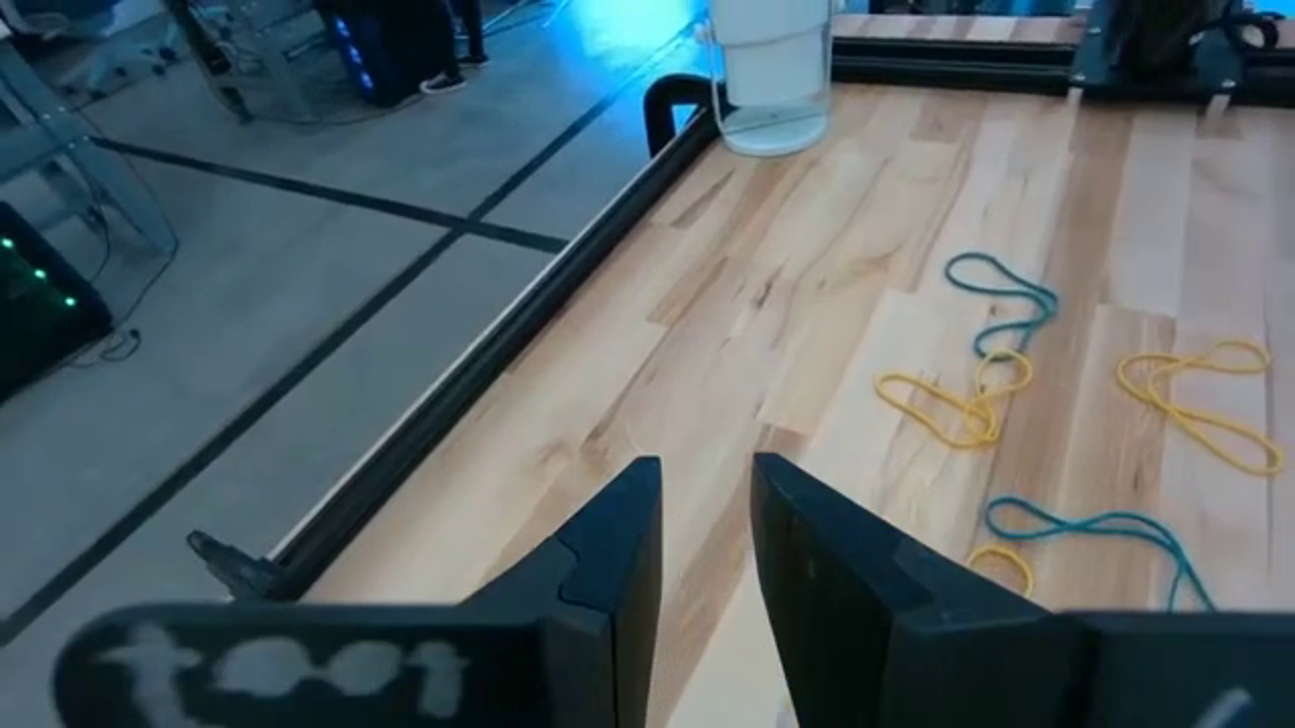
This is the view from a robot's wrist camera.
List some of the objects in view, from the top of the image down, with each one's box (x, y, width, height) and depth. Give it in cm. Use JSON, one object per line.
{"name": "black computer tower", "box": [316, 0, 137, 107], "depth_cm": 290.3}
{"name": "black computer tower", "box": [0, 202, 111, 200], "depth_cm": 202.3}
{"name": "teal string loop", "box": [945, 251, 115, 107], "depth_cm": 44.3}
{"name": "yellow string loop", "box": [1117, 340, 168, 135], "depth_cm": 36.5}
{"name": "yellow string loop", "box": [874, 350, 160, 99], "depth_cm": 38.6}
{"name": "teal string loop", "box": [983, 495, 233, 116], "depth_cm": 33.1}

